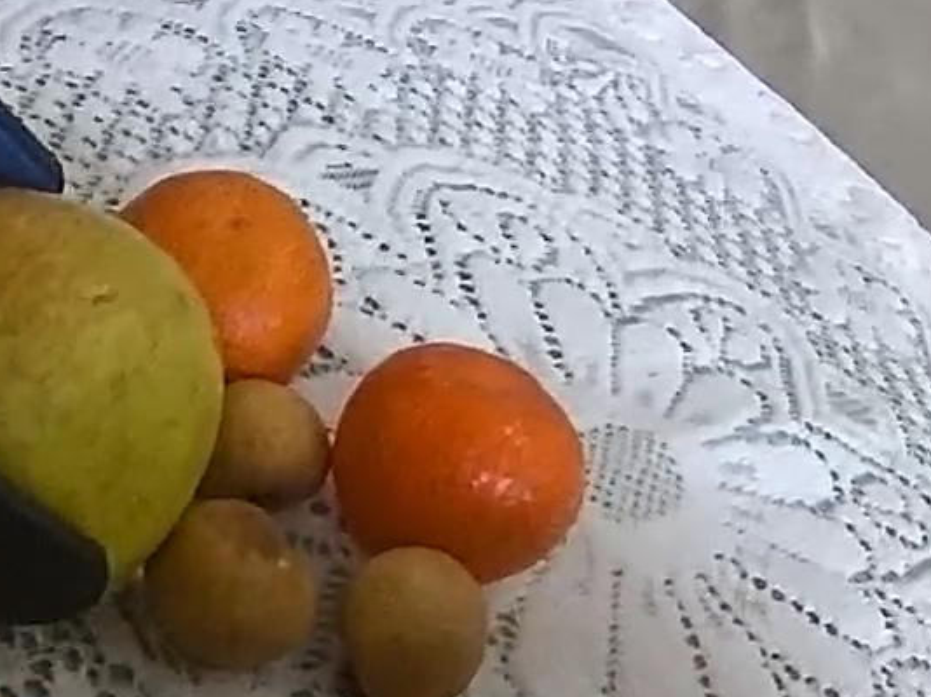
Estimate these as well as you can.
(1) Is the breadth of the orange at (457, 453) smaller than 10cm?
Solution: yes
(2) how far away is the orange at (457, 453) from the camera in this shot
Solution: about 22.5cm
